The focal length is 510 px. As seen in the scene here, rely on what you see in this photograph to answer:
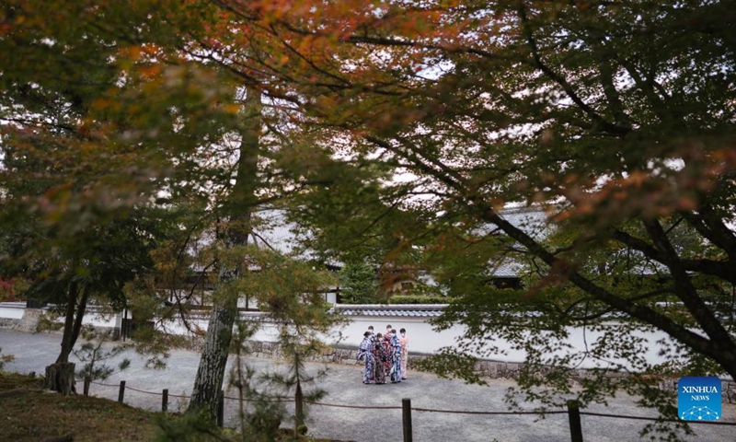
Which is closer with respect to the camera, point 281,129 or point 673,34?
point 673,34

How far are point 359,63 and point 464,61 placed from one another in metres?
0.69

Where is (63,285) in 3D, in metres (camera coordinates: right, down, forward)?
(-5.40, 1.15, 8.98)

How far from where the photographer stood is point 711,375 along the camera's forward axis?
4273 millimetres

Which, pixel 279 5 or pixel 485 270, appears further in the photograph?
pixel 485 270

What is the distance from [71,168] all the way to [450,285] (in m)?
2.74

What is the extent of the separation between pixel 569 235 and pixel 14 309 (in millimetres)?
31779

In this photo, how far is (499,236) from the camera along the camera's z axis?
4.08 metres

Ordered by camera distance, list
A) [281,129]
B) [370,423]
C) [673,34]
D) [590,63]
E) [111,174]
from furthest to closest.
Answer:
[370,423] → [281,129] → [590,63] → [673,34] → [111,174]

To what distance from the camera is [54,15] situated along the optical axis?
7.95 feet

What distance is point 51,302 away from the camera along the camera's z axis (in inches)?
372

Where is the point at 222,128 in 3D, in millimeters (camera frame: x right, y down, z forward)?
(-777, -493, 2695)

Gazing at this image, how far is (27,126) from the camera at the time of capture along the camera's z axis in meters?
5.44

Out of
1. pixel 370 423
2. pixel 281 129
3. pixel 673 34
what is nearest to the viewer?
pixel 673 34

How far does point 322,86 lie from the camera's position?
2805 mm

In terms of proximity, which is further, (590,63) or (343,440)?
(343,440)

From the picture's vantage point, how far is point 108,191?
2.20 metres

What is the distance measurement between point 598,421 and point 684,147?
7969mm

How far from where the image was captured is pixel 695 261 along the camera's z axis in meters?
3.63

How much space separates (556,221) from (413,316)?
11768mm

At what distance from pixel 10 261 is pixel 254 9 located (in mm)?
2108

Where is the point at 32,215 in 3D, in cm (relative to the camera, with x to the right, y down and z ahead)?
(-209, -3, 315)

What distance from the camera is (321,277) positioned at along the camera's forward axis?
7.12 meters
